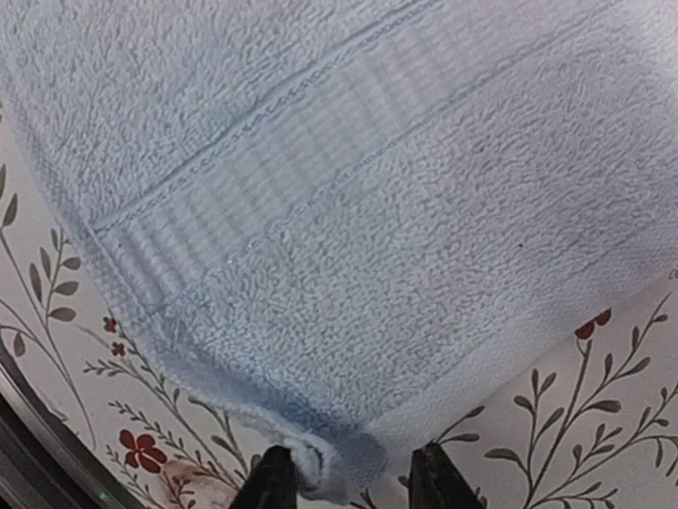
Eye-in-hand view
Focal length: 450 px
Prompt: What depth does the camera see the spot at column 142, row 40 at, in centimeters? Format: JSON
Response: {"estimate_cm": 9}

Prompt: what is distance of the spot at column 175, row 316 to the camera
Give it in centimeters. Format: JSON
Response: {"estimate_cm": 10}

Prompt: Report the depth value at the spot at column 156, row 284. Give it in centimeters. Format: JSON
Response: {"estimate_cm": 10}

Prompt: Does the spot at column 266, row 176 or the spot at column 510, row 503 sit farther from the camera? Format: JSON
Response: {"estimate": "spot at column 510, row 503"}

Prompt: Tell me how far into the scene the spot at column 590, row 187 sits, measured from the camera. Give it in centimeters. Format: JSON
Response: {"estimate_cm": 9}

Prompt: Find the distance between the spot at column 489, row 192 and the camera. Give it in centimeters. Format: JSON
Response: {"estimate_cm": 9}

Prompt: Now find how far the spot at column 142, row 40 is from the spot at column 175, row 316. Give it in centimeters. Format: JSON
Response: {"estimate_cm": 6}

